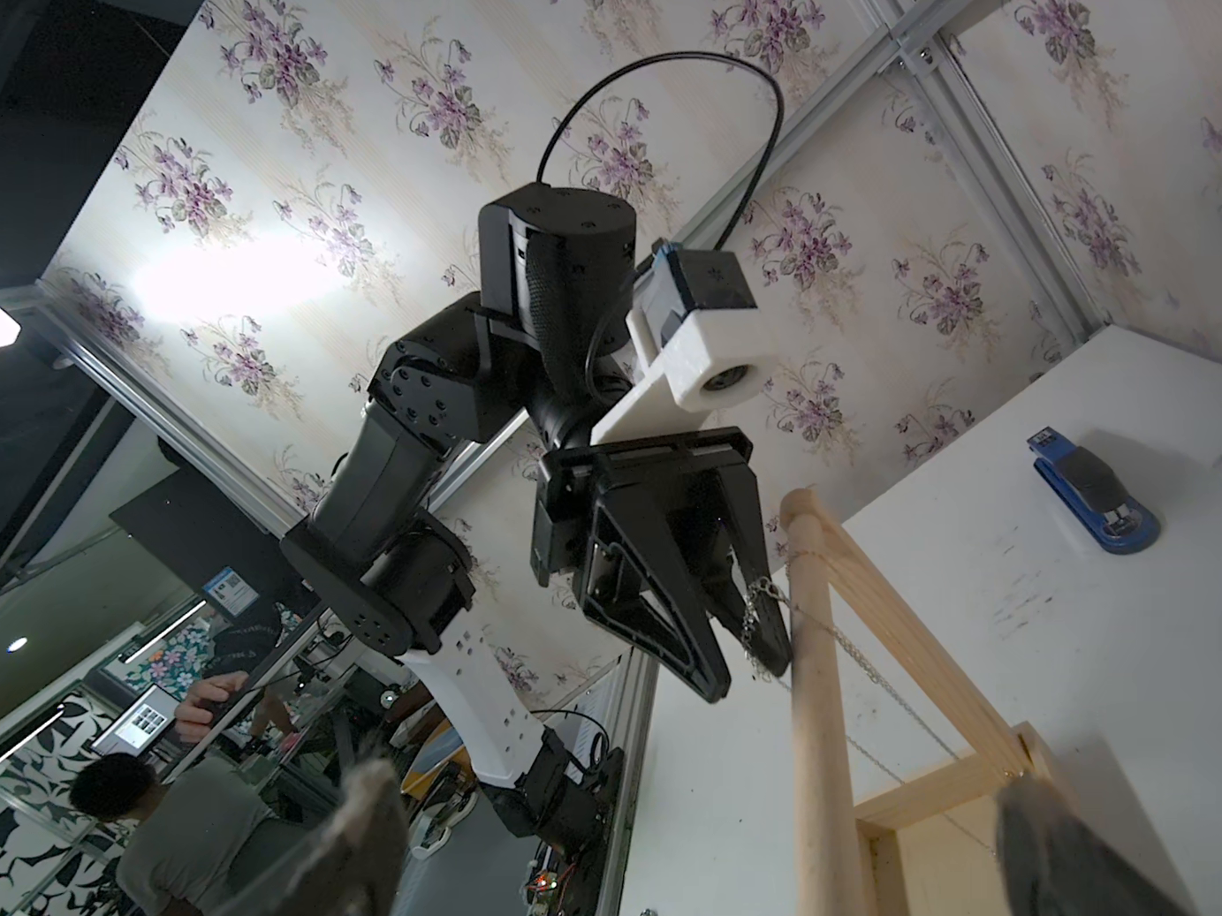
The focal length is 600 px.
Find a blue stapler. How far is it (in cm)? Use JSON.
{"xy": [1093, 489], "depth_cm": 44.9}
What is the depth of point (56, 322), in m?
0.790
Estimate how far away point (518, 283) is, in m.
0.281
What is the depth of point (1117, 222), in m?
0.566
